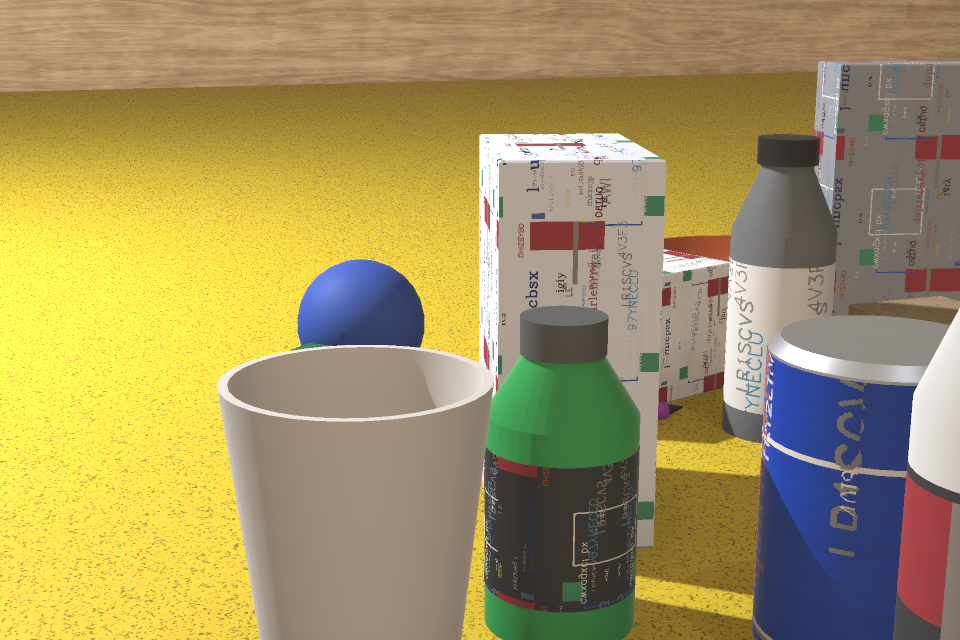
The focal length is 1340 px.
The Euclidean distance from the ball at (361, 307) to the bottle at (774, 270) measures 22cm.
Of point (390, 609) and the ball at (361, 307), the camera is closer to point (390, 609).
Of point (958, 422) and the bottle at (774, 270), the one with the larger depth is the bottle at (774, 270).
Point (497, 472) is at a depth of 45cm.
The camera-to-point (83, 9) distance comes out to 315cm.
